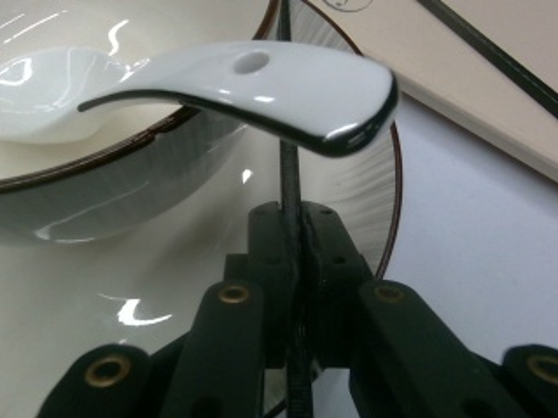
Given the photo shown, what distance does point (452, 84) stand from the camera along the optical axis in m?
0.172

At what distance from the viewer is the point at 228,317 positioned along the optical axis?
0.211ft

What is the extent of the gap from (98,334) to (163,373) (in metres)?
0.063

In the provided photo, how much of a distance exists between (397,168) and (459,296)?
5.3cm

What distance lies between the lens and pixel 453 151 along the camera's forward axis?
15.9 centimetres

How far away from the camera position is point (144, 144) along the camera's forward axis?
6.1cm

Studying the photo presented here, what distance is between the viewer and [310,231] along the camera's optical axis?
0.090 m

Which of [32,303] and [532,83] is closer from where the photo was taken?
[32,303]

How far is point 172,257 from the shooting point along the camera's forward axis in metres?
0.124

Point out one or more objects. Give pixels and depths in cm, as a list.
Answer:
- black chopstick (287, 210): 9.9 cm
- white spoon (172, 93): 6.0 cm

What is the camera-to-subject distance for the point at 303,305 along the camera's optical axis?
8.8 centimetres

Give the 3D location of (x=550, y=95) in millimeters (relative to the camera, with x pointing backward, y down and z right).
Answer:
(-171, -49, 117)

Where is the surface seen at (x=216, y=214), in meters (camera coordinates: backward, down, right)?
(-0.131, 0.002, -0.022)

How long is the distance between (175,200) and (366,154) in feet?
0.215

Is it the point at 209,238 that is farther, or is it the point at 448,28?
the point at 448,28

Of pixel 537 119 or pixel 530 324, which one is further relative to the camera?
pixel 537 119

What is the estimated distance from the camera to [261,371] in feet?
0.184

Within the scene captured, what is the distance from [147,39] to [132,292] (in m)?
0.082
